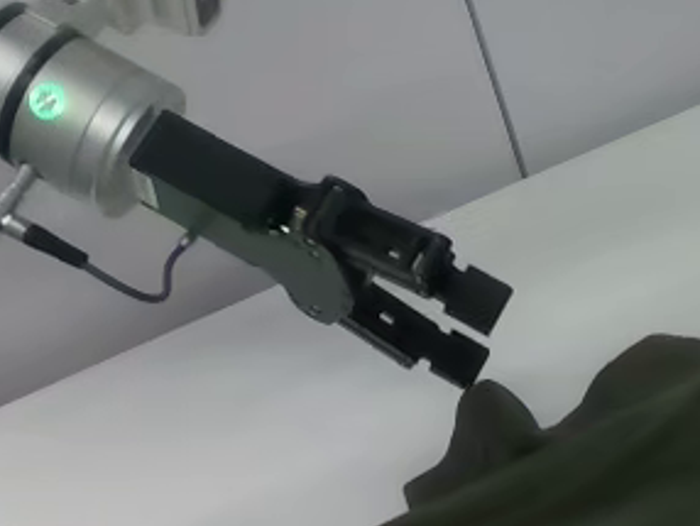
Looking through the camera, the point at (x=368, y=444) is about 0.65 m away.
By my estimate, the point at (x=130, y=285) is 0.88 m from the camera.
In camera coordinates, the point at (x=255, y=121) has a depth of 0.86 m.
